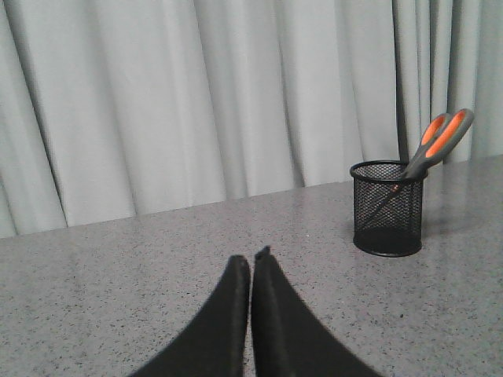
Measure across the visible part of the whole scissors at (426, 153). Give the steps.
Real span ≈ 16.5 cm
Endpoints: (369, 222), (464, 108)
Span in pixels = √((464 - 369)² + (222 - 108)²) = 148 px
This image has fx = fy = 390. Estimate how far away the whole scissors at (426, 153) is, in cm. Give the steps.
Distance = focal length × real span / span in pixels = 390 × 16.5 / 148 = 43.5 cm
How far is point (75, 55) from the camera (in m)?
0.542
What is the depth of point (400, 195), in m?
0.440
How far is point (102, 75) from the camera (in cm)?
57.8
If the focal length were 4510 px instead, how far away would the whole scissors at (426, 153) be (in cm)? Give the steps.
Distance = focal length × real span / span in pixels = 4510 × 16.5 / 148 = 502.8 cm
